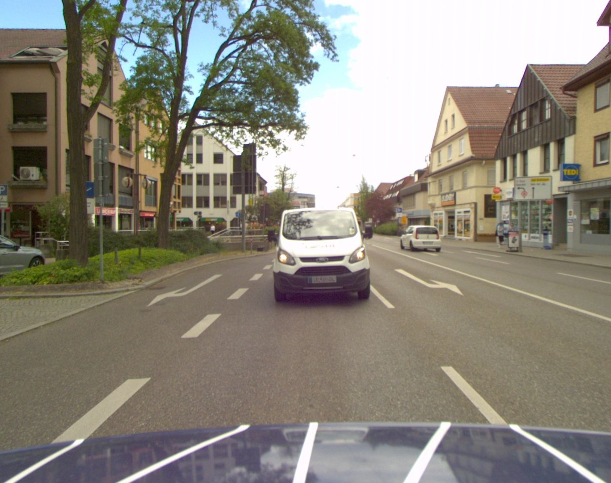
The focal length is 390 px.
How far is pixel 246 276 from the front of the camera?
13.3 meters

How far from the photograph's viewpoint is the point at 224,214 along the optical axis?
5894 cm

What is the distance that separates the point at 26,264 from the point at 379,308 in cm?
1195

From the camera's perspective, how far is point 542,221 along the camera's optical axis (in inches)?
919

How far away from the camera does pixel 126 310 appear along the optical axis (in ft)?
28.3

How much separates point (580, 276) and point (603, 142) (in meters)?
10.9

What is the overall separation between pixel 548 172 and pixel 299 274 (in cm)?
2146

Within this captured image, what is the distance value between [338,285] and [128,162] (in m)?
30.3

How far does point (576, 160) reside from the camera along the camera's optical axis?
20.1 m

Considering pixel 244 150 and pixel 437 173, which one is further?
pixel 437 173

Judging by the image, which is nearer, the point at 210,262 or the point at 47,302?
the point at 47,302

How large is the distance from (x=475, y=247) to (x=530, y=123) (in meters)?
8.58

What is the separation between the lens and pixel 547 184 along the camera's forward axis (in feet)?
64.2

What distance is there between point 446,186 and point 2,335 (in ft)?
130

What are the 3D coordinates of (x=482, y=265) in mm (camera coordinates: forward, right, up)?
(14464, 6615, -891)

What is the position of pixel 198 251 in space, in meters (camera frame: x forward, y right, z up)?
(20.10, -5.45, -0.48)

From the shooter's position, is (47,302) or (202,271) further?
(202,271)

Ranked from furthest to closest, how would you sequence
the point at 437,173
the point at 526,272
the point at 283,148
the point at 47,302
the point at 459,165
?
1. the point at 437,173
2. the point at 459,165
3. the point at 283,148
4. the point at 526,272
5. the point at 47,302

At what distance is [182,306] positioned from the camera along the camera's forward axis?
8722mm

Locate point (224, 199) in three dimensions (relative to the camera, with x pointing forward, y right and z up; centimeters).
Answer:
(5882, -1222, 634)

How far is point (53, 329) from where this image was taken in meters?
7.03

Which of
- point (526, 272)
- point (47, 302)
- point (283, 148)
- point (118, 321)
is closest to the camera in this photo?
point (118, 321)

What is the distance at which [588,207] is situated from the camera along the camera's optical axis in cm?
1971
